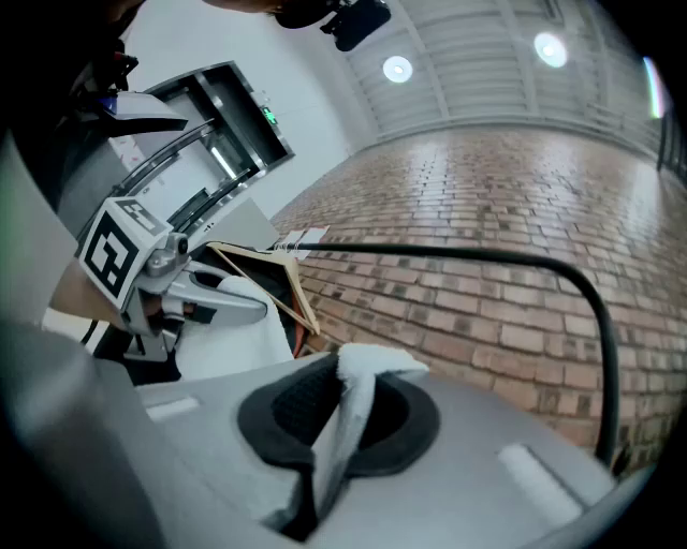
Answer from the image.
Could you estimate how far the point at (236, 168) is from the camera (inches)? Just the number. 80.9
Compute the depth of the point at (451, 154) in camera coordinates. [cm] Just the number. 112.3
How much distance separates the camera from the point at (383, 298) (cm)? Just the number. 50.2
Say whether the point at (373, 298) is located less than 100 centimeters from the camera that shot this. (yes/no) Yes.
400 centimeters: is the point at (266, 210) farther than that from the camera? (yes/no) No.
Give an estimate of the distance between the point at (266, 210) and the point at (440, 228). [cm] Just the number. 242.5
